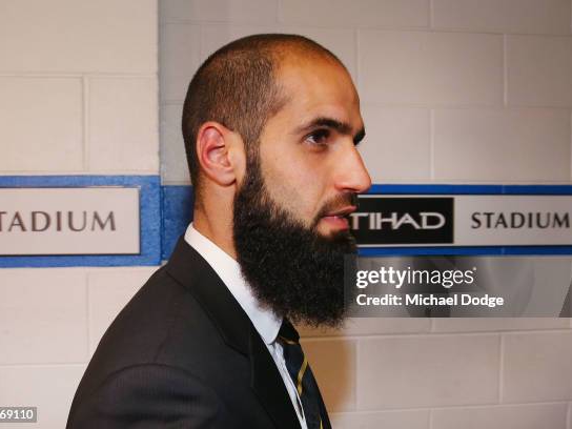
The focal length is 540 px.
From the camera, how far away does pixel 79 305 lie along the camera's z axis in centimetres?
142

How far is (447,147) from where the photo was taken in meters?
1.65

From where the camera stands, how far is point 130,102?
1398 millimetres

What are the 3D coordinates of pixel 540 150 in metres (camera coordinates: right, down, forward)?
(0.79, -0.20, 1.69)

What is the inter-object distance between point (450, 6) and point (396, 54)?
0.23 meters

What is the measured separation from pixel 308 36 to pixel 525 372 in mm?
1230

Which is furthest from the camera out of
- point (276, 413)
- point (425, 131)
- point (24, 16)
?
point (425, 131)

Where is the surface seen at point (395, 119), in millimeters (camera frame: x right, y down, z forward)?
(329, -285, 1626)

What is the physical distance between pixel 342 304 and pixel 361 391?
674 mm

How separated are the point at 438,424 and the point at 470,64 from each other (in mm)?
1106

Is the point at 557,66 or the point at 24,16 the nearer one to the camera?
the point at 24,16

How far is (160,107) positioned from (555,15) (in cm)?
125

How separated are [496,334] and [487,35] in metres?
0.92

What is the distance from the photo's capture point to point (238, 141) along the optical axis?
905 mm

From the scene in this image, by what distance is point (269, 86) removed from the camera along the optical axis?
892 mm

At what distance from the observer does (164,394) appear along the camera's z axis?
660 millimetres

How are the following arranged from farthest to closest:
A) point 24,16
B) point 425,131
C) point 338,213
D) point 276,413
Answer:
point 425,131 > point 24,16 > point 338,213 > point 276,413

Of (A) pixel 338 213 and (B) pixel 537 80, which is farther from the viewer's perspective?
(B) pixel 537 80

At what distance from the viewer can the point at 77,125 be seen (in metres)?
1.39

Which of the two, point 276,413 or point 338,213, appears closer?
point 276,413

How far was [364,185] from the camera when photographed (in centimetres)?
91

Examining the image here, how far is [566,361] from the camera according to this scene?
5.63 ft

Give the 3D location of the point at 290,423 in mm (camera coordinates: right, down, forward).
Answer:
(7, 300, 780)
